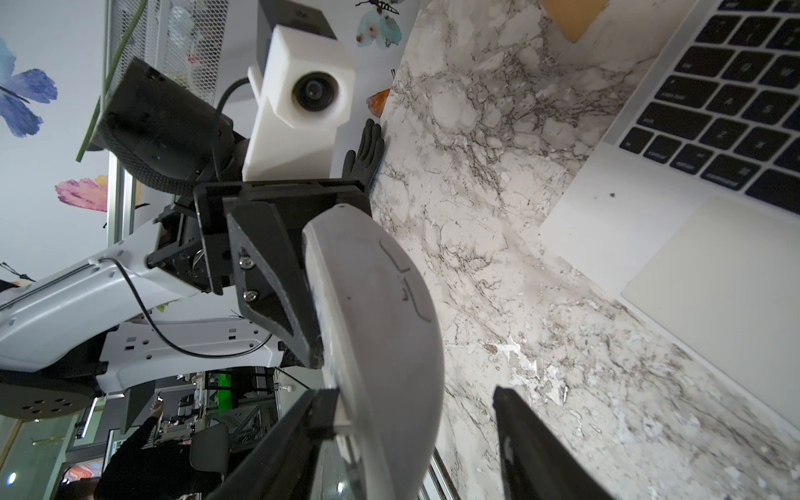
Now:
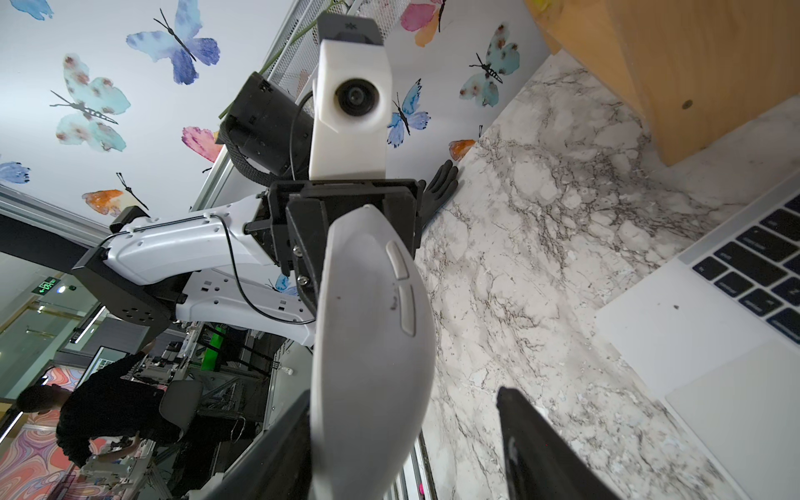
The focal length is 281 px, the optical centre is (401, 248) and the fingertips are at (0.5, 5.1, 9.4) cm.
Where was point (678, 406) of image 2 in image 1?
[635, 300]
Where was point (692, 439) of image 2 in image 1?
[655, 328]
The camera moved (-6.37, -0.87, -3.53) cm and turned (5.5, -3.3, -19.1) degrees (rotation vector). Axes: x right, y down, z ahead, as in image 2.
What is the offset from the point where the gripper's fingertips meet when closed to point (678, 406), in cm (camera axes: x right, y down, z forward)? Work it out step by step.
In image 1: (635, 300)
Lens distortion: small
With the camera's turn undone = (635, 300) rotated by (-5.5, 3.3, 19.1) degrees = (635, 415)
Disparity in x = 635 - 678 = -43 px
Pixels from centre = 635 - 401 = 234 px
Depth = (focal length * move right - pixels from centre * move ahead) / disparity = (281 * (-6.37) - 234 * (-3.53)) / (-43) = (-1789.97 - (-826.02)) / (-43) = -963.95 / (-43) = 22.4 cm
Right of the camera ~ 22.1 cm
Down from the camera ~ 11.9 cm
From the fingertips = (right, down, depth) - fingertips = (22.1, 11.9, 22.4) - (0.5, 5.1, 9.4) = (21.6, 6.8, 13.0) cm
Would the fingertips close on that exact spot? no
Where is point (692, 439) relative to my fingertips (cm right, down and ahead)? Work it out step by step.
In image 1: (655, 328)
Lens distortion: small
With the camera's turn undone = (655, 328) rotated by (-5.5, 3.3, 19.1) degrees = (649, 454)
Disparity in x = 649 - 692 = -43 px
Pixels from centre = 649 - 401 = 248 px
Depth = (focal length * move right - pixels from centre * move ahead) / disparity = (281 * (-6.37) - 248 * (-3.53)) / (-43) = (-1789.97 - (-875.44)) / (-43) = -914.53 / (-43) = 21.3 cm
Right of the camera ~ 22.1 cm
Down from the camera ~ 13.6 cm
From the fingertips = (right, down, depth) - fingertips = (22.1, 13.6, 21.3) - (0.5, 5.1, 9.4) = (21.6, 8.5, 11.9) cm
Would the fingertips close on that exact spot? no
